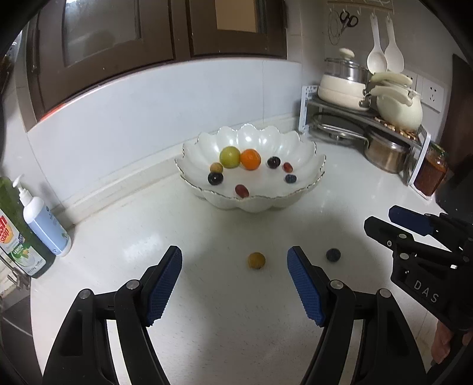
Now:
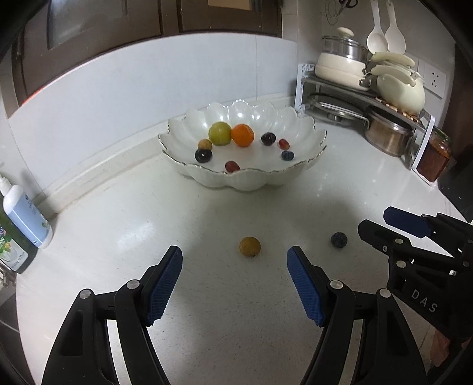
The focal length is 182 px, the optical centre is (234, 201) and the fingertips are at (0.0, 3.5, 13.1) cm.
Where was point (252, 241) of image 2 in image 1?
[258, 255]
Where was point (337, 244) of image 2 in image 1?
[331, 259]
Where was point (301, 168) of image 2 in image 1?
[302, 193]
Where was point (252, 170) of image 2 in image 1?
[259, 197]
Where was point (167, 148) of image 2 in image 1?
[183, 172]
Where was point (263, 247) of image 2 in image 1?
[268, 261]
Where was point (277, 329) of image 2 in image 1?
[278, 329]
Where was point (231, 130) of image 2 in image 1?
[240, 154]
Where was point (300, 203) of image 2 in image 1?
[301, 222]
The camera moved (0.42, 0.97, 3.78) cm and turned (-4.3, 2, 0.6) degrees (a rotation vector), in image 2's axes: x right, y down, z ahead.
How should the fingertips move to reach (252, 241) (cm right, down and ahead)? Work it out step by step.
Match in image 1: (258, 255)
Lens distortion: small
Corrected for the turn = (258, 255) rotated by (4.3, -2, -0.6) degrees = (252, 240)
Disparity in y = 240 - 241 = -1 px, too small to triangulate
Depth by eye: about 19.5 cm
Right of the camera = (x - centre x) * depth / focal length = (252 - 234) * 19.5 / 182 = 1.9 cm
Down from the camera = (y - centre y) * depth / focal length = (241 - 201) * 19.5 / 182 = 4.3 cm
From the fingertips = (right, down, depth) - fingertips = (1.9, 4.3, 19.5) - (0.0, 3.5, 13.1) = (1.9, 0.8, 6.4) cm
Is that point where the fingertips would close? no
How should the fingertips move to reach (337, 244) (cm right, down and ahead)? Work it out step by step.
Match in image 1: (331, 259)
Lens distortion: too large to triangulate
Depth by eye: about 19.3 cm
Right of the camera: about 12.5 cm
Down from the camera: about 5.3 cm
From the fingertips = (right, down, depth) - fingertips = (12.5, 5.3, 19.3) - (0.0, 3.5, 13.1) = (12.5, 1.8, 6.2) cm
Is that point where the fingertips would close? no
